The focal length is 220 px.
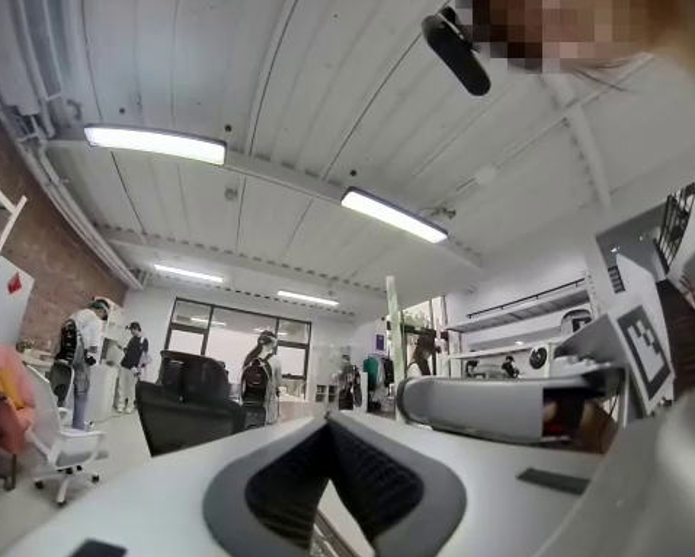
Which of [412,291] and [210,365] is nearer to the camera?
[210,365]

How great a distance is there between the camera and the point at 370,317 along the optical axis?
508.2 cm

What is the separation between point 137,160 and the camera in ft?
4.967

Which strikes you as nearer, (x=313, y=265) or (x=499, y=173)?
(x=499, y=173)

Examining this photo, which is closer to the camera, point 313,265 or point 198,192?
point 198,192

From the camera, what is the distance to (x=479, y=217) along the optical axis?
2.385m

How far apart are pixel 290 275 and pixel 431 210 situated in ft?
7.838

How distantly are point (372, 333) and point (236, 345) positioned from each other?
316.5 cm

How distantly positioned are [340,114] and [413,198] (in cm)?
111.1

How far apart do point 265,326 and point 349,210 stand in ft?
11.062

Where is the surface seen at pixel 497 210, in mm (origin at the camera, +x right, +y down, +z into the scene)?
(1673, -791, 2244)

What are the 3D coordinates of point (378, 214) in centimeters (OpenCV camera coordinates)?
(28.2, -57.2, 196.8)

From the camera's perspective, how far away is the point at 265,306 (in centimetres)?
464.4

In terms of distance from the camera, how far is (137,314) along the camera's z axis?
10.447 ft

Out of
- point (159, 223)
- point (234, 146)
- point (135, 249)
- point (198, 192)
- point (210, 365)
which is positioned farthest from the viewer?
point (135, 249)

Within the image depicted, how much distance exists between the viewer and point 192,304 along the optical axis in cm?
396.2

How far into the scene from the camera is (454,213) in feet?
6.180

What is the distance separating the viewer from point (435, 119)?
1.475 m

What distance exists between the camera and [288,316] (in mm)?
4752

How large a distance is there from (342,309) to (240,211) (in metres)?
3.039

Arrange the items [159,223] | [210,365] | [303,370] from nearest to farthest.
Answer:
[210,365]
[159,223]
[303,370]

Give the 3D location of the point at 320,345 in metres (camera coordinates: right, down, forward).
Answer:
(-0.564, 1.444, 4.558)

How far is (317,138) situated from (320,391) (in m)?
4.262
